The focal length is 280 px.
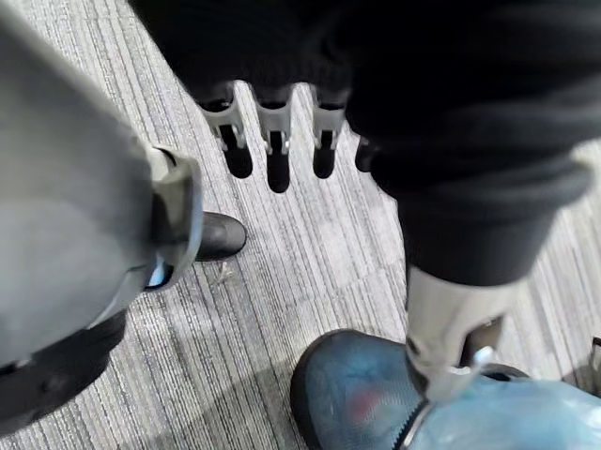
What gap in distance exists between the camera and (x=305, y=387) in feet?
1.243

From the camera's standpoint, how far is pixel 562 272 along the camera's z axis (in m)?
0.680

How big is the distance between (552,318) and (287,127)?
79.3 cm

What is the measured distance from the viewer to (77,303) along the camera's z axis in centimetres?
8.2

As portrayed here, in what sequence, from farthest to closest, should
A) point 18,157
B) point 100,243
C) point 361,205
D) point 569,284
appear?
1. point 569,284
2. point 361,205
3. point 100,243
4. point 18,157

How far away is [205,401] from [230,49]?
0.420 meters

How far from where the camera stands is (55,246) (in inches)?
2.79

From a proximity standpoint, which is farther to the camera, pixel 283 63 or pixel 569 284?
pixel 569 284

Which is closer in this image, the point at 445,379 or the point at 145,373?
the point at 445,379

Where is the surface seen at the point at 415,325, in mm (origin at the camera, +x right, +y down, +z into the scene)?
(24, 21, 64)

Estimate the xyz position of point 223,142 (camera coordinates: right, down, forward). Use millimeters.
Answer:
(-49, -51, 160)

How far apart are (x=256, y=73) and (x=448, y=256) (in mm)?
62

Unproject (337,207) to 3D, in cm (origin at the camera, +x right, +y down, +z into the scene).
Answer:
(4.8, -4.4, 48.8)

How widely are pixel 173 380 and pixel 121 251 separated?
342 mm

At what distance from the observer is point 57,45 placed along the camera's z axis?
0.354 metres

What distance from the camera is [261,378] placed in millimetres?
401

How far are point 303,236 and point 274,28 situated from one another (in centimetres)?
40.7

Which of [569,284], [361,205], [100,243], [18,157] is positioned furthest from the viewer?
[569,284]

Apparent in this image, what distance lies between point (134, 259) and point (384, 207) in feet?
1.548

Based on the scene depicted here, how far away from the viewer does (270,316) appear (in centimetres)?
41.9

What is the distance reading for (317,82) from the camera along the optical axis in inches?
2.65

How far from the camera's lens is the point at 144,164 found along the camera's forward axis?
0.095 m
